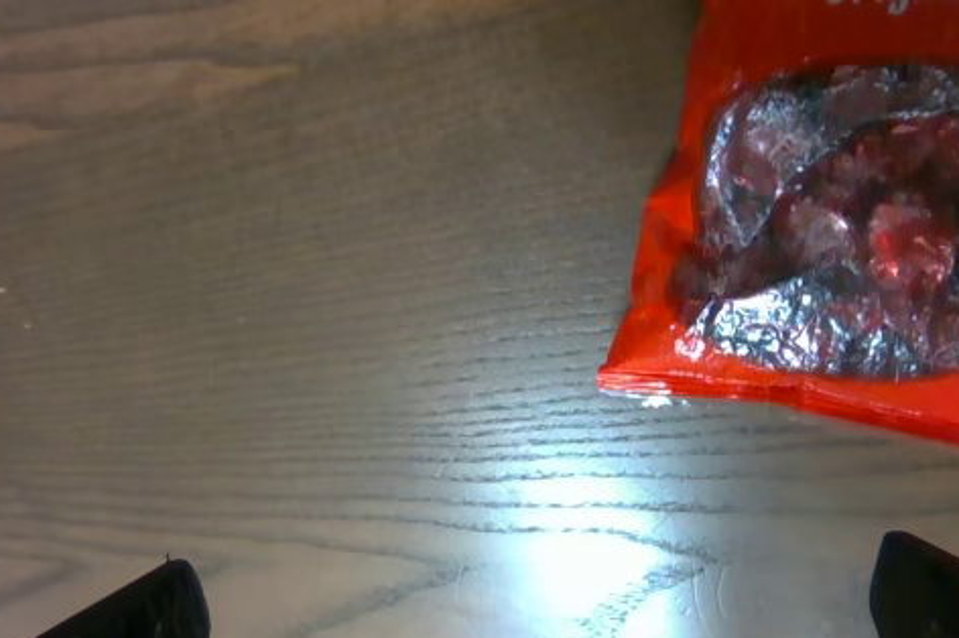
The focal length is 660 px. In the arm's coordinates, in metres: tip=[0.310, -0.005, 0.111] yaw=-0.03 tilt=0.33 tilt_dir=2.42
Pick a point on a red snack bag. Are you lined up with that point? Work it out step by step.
Red snack bag: at (878, 200)
Spot straight below the gripper: (622, 392)
Gap right in the image ~ 0.060 m
Gap up in the image ~ 0.060 m
Image right, in the arm's axes = (cos(yaw), sin(yaw)) = (cos(-0.03), sin(-0.03)) = (1.000, -0.030)
Image up, in the arm's axes = (-sin(yaw), cos(yaw)) = (0.030, 1.000)
Move = gap right * image right + gap up * image up = 0.060 * (1.000, -0.030) + 0.060 * (0.030, 1.000) = (0.062, 0.058) m
New position = tip + move = (0.310, -0.005) + (0.062, 0.058) = (0.372, 0.053) m
Length of the move = sqrt(0.062**2 + 0.058**2) = 0.085 m
Lined up (within 0.02 m)? 0.085 >= 0.02, so no
